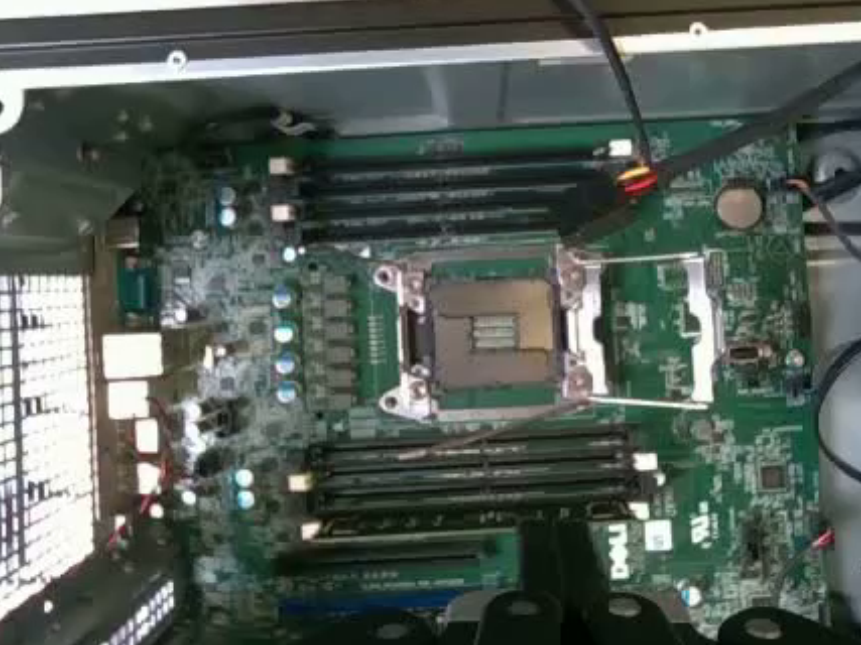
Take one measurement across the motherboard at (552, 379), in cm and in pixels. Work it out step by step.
Actual size ≈ 28.1 cm
Edge pixels: (179, 385), (808, 376)
Size in the image = √((808 - 179)² + (385 - 376)²) = 629 px
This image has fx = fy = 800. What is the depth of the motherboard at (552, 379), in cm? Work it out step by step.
Depth = focal length × actual size / size in the image = 800 × 28.1 / 629 = 35.7 cm
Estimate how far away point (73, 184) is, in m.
0.267
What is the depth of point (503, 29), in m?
0.210
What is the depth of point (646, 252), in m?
0.360
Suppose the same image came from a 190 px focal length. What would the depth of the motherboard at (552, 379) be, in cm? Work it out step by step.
Depth = focal length × actual size / size in the image = 190 × 28.1 / 629 = 8.5 cm
